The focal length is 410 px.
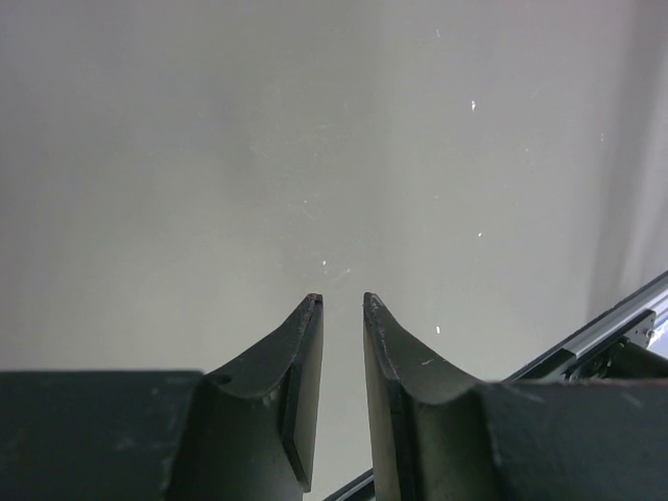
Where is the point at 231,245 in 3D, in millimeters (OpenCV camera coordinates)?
(-62, -3, 236)

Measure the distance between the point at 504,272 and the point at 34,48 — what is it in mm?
369

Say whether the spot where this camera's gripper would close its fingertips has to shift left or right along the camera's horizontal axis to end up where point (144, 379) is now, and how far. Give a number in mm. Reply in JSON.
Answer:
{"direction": "left", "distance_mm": 18}

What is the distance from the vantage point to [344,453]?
0.353 metres

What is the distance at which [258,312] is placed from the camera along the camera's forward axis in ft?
0.853

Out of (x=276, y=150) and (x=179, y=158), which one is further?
(x=276, y=150)

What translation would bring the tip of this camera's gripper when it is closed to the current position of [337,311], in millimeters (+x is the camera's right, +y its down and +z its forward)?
(-2, 24, 144)

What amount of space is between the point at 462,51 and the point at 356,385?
0.259 m

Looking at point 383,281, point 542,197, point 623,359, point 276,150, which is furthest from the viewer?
point 623,359

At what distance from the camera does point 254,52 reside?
0.677 ft

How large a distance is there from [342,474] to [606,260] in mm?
386

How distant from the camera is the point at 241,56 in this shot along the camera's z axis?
20.4cm

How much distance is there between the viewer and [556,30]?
31.0cm

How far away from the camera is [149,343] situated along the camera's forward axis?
23.1 centimetres

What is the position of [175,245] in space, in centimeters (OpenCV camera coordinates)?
(-8.8, -0.3, 22.0)

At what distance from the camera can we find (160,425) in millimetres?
32

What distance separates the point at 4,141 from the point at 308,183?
145 mm

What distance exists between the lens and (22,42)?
0.162 metres

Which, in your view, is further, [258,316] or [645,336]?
[645,336]

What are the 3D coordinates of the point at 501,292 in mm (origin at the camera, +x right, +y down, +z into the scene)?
(156, 40, 390)

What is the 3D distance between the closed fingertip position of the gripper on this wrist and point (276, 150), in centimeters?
11.7

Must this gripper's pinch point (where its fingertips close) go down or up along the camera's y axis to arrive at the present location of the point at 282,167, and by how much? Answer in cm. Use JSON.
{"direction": "up", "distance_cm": 6.7}

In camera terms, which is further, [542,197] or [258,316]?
[542,197]

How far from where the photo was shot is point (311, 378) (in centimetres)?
9.8

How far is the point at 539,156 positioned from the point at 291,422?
35.4 centimetres

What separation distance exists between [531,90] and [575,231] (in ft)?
0.578

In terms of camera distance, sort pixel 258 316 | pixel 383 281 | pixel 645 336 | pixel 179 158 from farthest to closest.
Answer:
pixel 645 336, pixel 383 281, pixel 258 316, pixel 179 158
